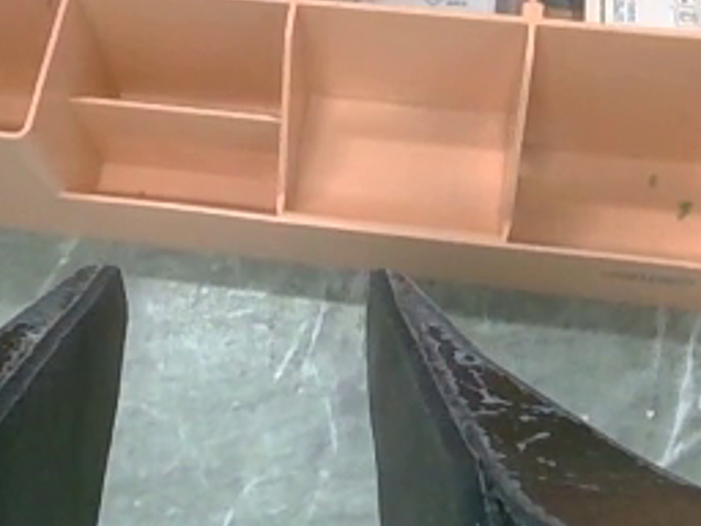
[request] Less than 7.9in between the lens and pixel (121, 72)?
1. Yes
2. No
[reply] 2. No
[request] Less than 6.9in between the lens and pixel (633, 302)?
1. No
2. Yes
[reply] 1. No
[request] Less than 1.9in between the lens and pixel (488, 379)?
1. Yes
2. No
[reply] 2. No
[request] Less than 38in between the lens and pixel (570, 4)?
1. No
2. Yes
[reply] 2. Yes
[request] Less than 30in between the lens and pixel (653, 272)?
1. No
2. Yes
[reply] 2. Yes
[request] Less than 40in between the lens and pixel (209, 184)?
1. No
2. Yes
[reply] 2. Yes
